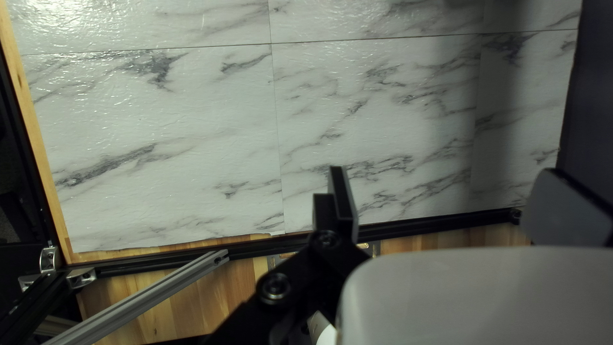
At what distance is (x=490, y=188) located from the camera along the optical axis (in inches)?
21.86

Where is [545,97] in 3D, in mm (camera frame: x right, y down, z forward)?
(390, -120, 528)

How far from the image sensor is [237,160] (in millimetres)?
480

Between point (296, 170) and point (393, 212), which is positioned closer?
point (296, 170)

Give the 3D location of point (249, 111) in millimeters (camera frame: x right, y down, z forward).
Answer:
(-65, -86, 465)

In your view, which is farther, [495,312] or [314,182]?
[314,182]

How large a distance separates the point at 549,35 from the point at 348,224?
57.6 centimetres

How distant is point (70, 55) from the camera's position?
1.359 ft

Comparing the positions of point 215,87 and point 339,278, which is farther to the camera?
point 215,87

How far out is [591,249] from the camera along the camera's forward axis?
0.266 feet

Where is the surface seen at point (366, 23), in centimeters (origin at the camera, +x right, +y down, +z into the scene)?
(9.5, -20.6, 45.8)

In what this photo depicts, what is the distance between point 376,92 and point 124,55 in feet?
1.11

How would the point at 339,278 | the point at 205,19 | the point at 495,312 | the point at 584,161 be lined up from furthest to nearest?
the point at 584,161 → the point at 205,19 → the point at 339,278 → the point at 495,312

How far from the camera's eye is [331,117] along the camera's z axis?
48.5cm

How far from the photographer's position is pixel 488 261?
0.08 meters

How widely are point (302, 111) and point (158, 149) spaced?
206mm

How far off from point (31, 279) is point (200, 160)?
0.28 metres

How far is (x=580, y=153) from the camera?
1.744 feet

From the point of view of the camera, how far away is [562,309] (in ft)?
0.21

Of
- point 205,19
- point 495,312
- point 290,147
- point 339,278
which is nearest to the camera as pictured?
point 495,312

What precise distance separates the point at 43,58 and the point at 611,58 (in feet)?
2.48

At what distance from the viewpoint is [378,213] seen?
53.6cm

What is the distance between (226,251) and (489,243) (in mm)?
447
